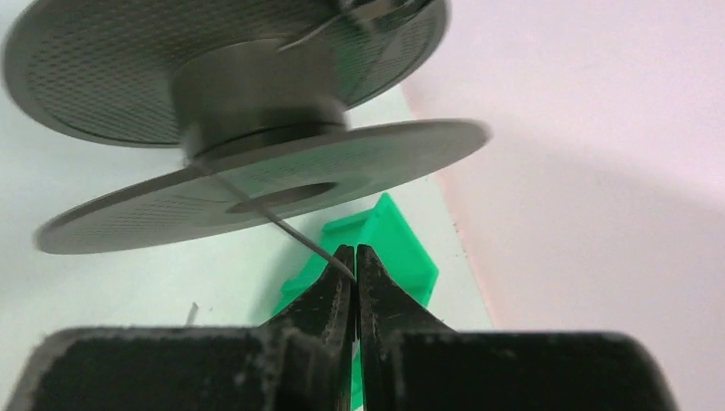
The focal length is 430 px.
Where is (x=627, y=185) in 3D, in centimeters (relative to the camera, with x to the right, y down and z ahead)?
(37.0, -2.8, 59.9)

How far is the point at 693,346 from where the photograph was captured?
2.035 ft

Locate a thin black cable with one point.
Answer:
(280, 223)

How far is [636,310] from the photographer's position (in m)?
0.644

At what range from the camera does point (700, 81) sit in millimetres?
522

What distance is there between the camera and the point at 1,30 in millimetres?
280

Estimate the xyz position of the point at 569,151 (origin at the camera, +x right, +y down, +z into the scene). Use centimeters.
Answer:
(30.1, -7.8, 62.5)

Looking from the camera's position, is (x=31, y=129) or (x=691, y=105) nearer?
(x=31, y=129)

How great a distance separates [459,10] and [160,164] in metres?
0.502

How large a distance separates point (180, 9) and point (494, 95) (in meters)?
0.598

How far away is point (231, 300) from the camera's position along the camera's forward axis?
365 millimetres

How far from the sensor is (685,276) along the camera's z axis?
597 mm

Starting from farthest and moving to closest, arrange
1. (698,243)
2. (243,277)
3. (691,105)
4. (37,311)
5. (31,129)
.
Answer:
(698,243), (691,105), (243,277), (31,129), (37,311)

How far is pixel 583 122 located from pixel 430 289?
1.118ft

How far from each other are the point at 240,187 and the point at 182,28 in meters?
0.053

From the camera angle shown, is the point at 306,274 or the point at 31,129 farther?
the point at 306,274

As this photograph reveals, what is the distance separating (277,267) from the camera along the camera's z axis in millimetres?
414

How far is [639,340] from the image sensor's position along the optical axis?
65.5cm
